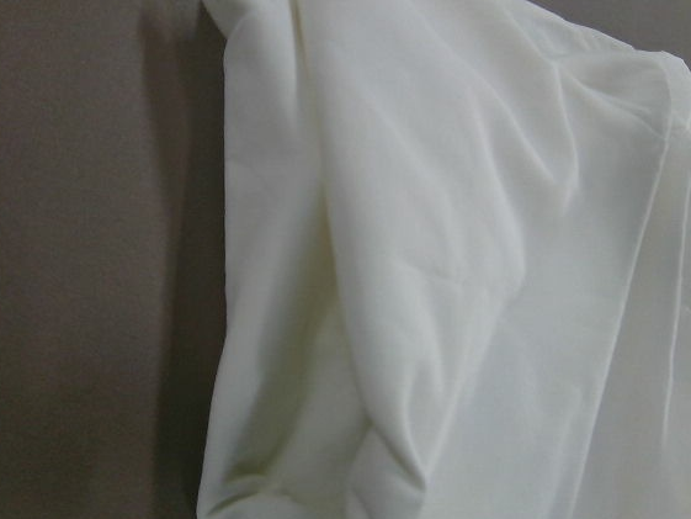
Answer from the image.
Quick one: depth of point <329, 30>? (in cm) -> Point <329, 30> sits about 17 centimeters away.
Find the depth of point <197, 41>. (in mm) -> Estimated at 177 millimeters.
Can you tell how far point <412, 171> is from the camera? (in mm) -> I'd say 180 millimeters.
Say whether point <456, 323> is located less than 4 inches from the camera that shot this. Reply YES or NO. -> NO
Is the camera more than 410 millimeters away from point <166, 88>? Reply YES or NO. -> NO
